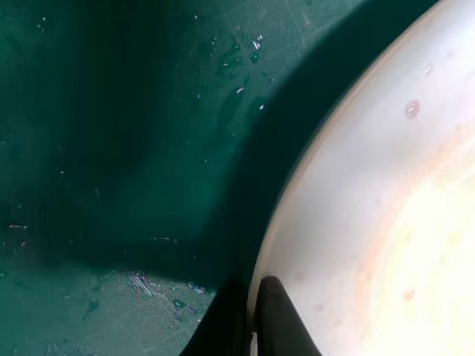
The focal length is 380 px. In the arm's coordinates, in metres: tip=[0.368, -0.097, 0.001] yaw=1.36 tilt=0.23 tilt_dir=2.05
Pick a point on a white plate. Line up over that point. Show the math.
White plate: pixel (440, 252)
Going straight down, the gripper lands at: (245, 286)
Gap right in the picture ≈ 0.055 m
Gap up in the picture ≈ 0.007 m
Picture right, in the arm's axes = (cos(yaw), sin(yaw)) = (cos(1.36), sin(1.36)) = (0.209, 0.978)
Picture up, in the arm's axes = (-sin(yaw), cos(yaw)) = (-0.978, 0.209)
Move = gap right · picture right + gap up · picture up = 0.055 · (0.209, 0.978) + 0.007 · (-0.978, 0.209) = (0.005, 0.055) m
Goal = tip + move = (0.368, -0.097) + (0.005, 0.055) = (0.373, -0.042) m
Distance to move = √(0.005² + 0.055²) = 0.055 m
Lined up before moving (within 0.02 m)? 0.055 ≥ 0.02, so no
